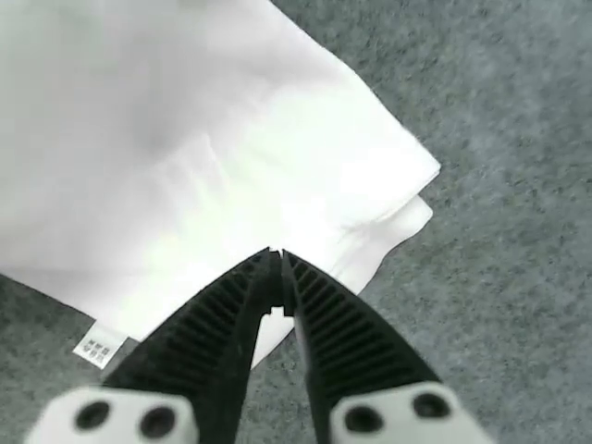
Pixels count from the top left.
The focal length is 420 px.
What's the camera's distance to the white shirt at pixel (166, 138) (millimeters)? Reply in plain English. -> The estimated depth of the white shirt at pixel (166, 138) from the camera is 174 mm.
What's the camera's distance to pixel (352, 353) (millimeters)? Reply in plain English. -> The estimated depth of pixel (352, 353) from the camera is 90 mm.
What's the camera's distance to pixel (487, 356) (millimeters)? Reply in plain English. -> The estimated depth of pixel (487, 356) from the camera is 217 mm.
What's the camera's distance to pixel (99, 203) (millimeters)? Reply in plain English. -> The estimated depth of pixel (99, 203) from the camera is 180 mm.
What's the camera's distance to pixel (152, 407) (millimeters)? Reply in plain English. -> The estimated depth of pixel (152, 407) from the camera is 74 mm.
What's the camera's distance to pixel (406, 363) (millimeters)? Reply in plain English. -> The estimated depth of pixel (406, 363) from the camera is 87 mm.
